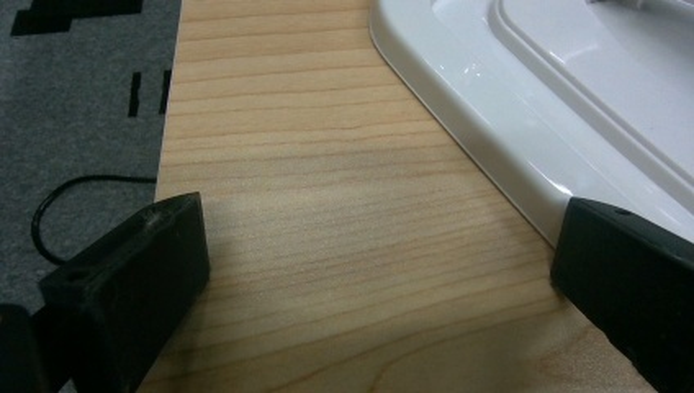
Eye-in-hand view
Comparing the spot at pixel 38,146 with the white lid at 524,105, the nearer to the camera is the white lid at 524,105.
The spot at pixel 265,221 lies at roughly 11 centimetres from the camera.
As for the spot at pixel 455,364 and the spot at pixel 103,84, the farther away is the spot at pixel 103,84.
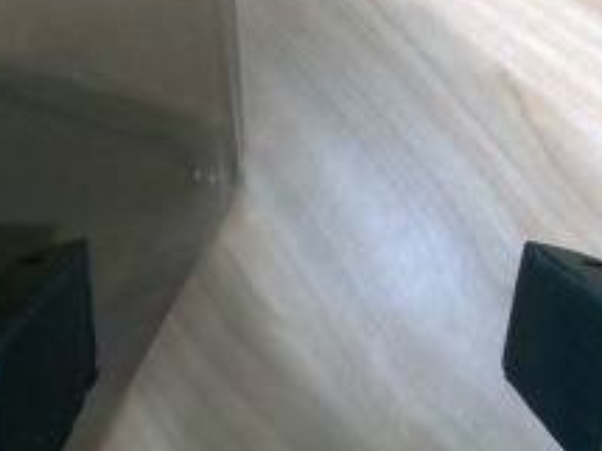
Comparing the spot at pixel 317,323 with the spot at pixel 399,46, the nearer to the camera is the spot at pixel 317,323.
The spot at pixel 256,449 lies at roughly 14 centimetres from the camera.
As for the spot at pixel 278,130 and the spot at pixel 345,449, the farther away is the spot at pixel 278,130.
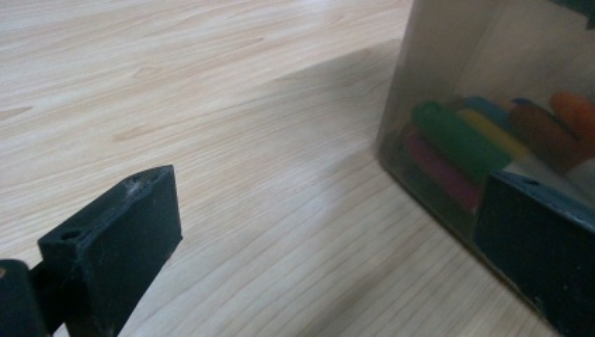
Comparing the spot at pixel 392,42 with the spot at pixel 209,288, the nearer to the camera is the spot at pixel 209,288.
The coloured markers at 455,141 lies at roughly 14 centimetres from the camera.
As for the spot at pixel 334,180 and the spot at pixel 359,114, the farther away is the spot at pixel 359,114.
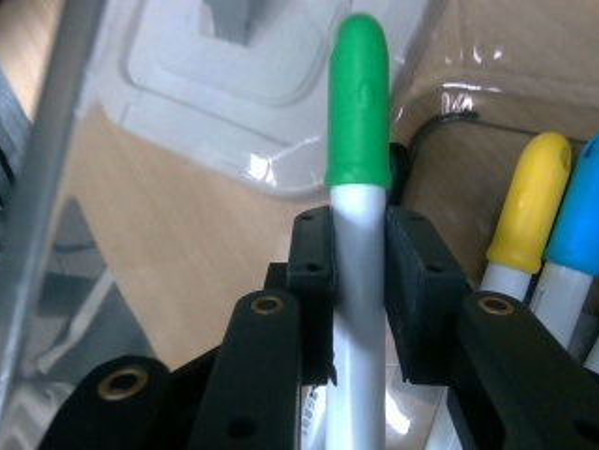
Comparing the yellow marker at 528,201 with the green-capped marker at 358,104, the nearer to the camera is the green-capped marker.
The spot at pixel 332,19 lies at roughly 18 centimetres from the camera.
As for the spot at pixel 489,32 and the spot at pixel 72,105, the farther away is the spot at pixel 72,105.
